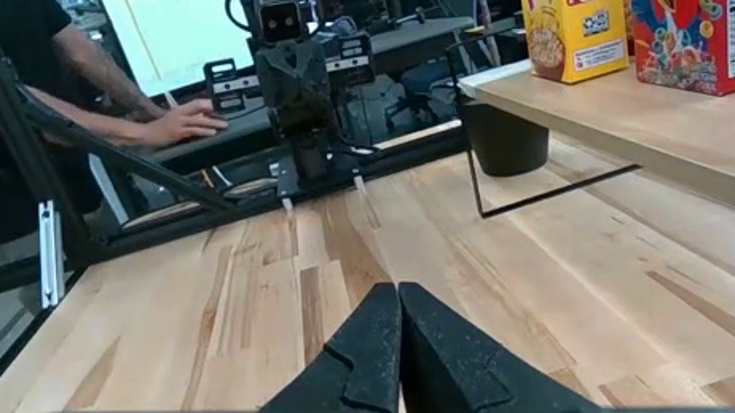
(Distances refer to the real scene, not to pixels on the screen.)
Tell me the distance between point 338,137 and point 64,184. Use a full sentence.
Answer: The straight-line distance between point 338,137 and point 64,184 is 15.6 inches.
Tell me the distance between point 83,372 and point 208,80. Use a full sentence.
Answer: The straight-line distance between point 83,372 and point 208,80 is 12.5 inches.
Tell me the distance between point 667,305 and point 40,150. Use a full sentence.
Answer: The straight-line distance between point 667,305 and point 40,150 is 29.0 inches.
